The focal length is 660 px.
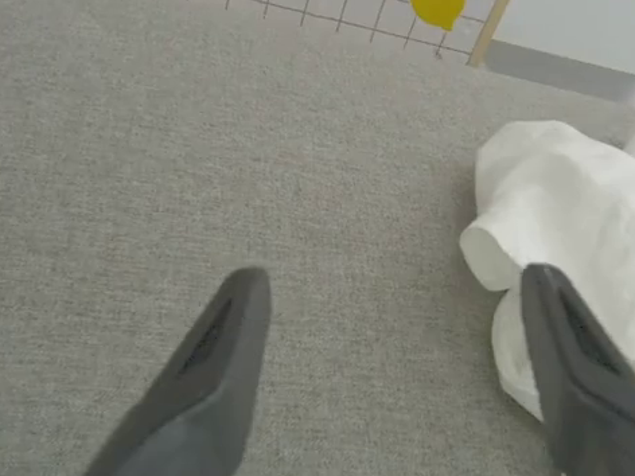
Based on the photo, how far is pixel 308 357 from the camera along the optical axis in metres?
0.200

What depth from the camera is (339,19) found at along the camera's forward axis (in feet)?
2.867

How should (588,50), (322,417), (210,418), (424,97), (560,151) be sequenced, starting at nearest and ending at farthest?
(210,418)
(322,417)
(560,151)
(424,97)
(588,50)

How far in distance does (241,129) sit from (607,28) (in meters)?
1.058

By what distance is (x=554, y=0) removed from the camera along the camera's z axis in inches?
42.42

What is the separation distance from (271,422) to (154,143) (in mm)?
121

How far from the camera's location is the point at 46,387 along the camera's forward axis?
6.81 inches

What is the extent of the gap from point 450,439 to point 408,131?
158 mm

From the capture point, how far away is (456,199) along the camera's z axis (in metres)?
0.275

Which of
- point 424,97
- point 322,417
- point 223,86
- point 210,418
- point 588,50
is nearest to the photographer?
point 210,418

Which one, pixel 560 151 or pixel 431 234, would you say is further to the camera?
pixel 431 234

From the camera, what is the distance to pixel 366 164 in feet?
0.907

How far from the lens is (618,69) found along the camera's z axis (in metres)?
1.182

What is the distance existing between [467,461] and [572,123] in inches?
9.39

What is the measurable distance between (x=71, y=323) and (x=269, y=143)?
0.375 ft

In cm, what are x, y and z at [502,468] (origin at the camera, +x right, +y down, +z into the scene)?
(5.5, 6.9, 19.1)

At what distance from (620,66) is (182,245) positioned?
1182 mm

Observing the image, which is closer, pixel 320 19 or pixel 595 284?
pixel 595 284

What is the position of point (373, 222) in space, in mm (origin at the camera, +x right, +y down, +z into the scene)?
(22, -6, 250)

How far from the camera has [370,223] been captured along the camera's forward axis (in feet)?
0.820

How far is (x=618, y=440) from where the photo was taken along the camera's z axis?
7.1cm

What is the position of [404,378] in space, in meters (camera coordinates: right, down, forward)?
(0.027, 0.044, 0.203)

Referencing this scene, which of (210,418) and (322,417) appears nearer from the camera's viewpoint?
(210,418)
